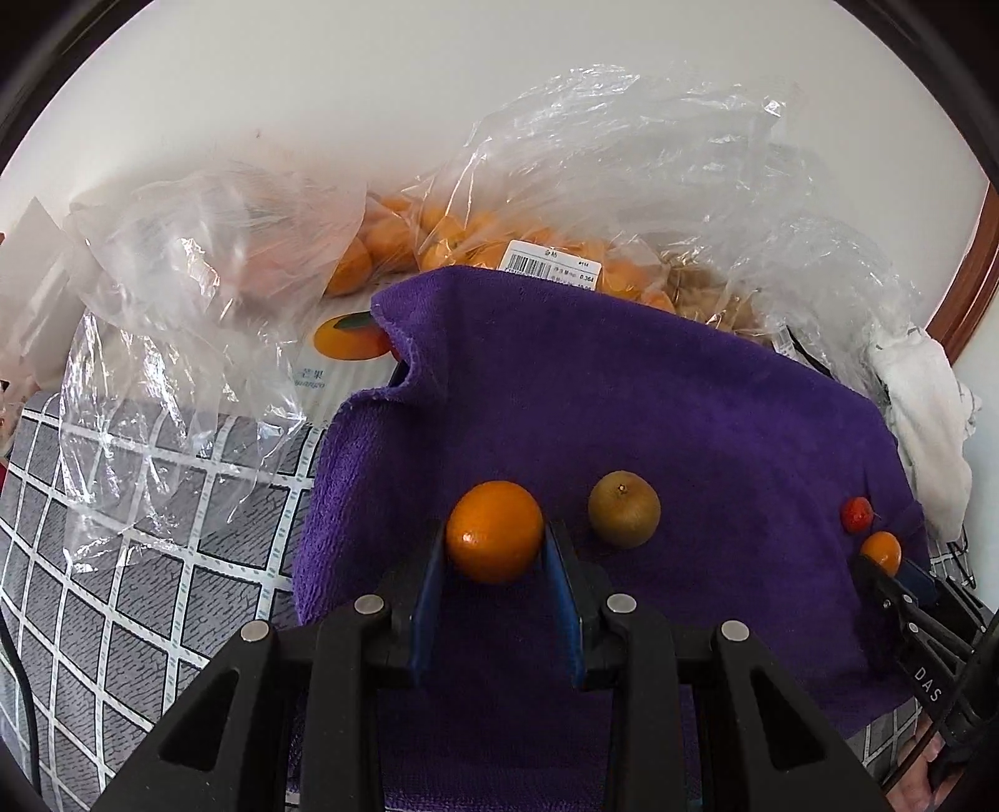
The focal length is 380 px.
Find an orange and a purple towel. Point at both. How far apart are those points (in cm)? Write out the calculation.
Orange: at (494, 531), depth ≈ 10.6 cm
Purple towel: at (549, 387), depth ≈ 17.9 cm
Difference in the image plane ≈ 5.6 cm
Depth difference = 17.9 − 10.6 = 7.3 cm
Distance = √(difference in the image plane² + depth difference²) = √(5.6² + 7.3²) = 9.2 cm
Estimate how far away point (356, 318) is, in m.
0.203
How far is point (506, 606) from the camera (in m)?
0.119
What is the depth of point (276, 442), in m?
0.116
